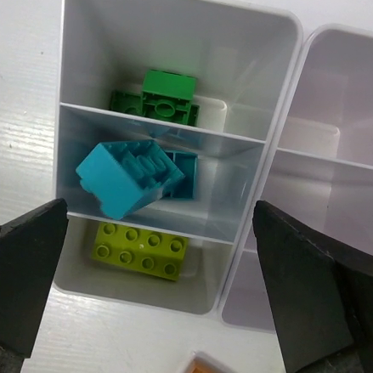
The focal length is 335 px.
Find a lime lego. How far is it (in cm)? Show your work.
Location: (140, 251)
Opposite edges: (95, 238), (183, 260)
Apparent span = sqrt((183 - 95)^2 + (260 - 238)^2) = 91 px
Physical span: about 6.4 cm
Distance from the camera = focal length * physical span / apparent span = 335 * 6.4 / 91 = 23.6 cm
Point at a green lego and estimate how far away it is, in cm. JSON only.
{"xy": [162, 96], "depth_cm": 20.9}
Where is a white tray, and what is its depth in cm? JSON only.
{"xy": [72, 67], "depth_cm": 15.1}
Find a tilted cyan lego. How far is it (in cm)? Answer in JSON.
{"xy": [134, 178], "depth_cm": 15.5}
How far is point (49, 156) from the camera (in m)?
0.257
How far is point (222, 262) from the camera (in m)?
0.182
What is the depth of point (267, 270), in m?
0.128
